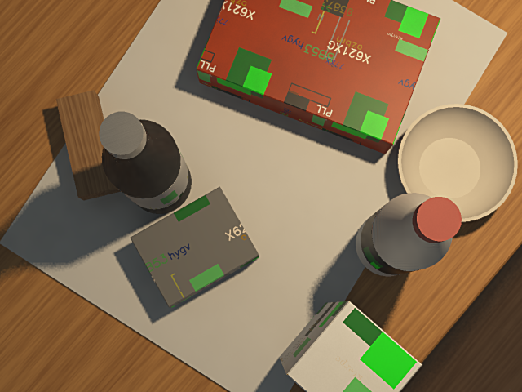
Q1. Estimate how far from the lens the box near (194, 247) is.
A1. around 769 millimeters

Q2. Of the bowl near (459, 158) and the bottle near (144, 162), is the latter farther from the camera?
A2. no

Q3. How long would a straight line from the bowl near (459, 158) to the box near (194, 247) be?
A3. around 263 millimeters

Q4. 400 millimeters — is the spot at (496, 156) closer than that to the camera?
A4. no

Q5. Next: the spot at (418, 240) or the spot at (276, 24), which is closer to the camera?
A5. the spot at (418, 240)

Q6. So how far away from us is the spot at (354, 24) in this picture?
A6. around 781 millimeters

Q7. Say the depth of the spot at (159, 122).
A7. around 819 millimeters

